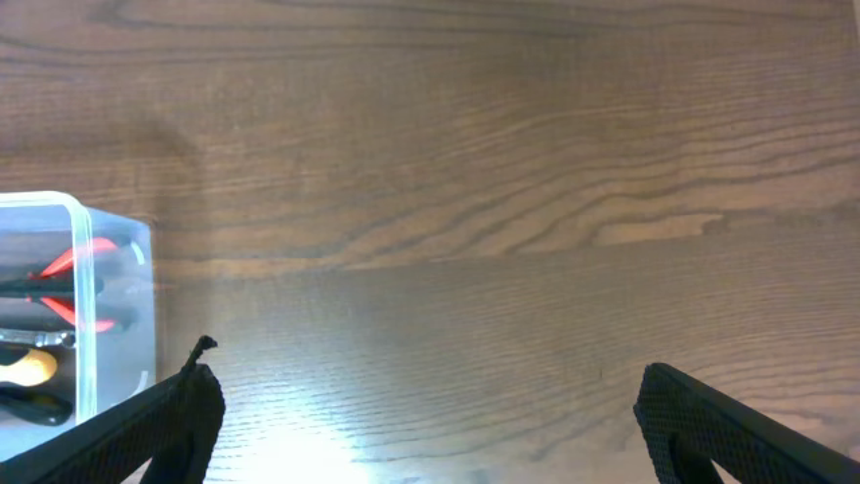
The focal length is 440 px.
Measured sideways from the fingers, the position of the box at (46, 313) is 323 mm left.
The forward distance from the fingertips along the tool axis to the box is 233 mm.
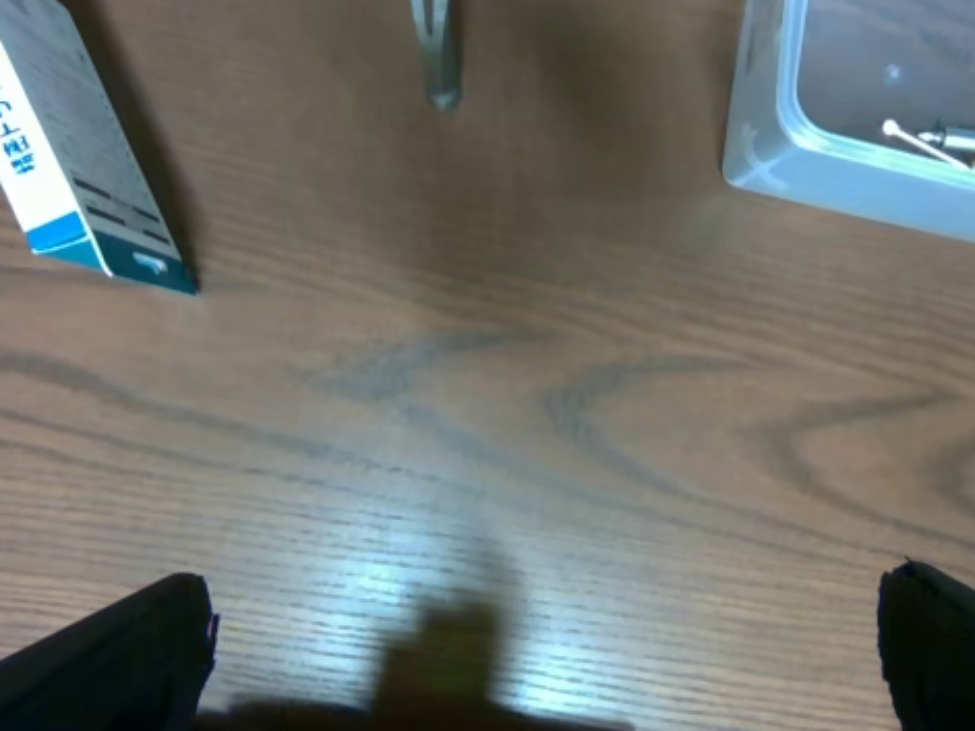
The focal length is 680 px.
Measured sideways from the fingers, the position of the box at (3, 30) is 203 mm left.
The forward distance from the fingertips along the tool axis to the box at (3, 30) is 204 mm.
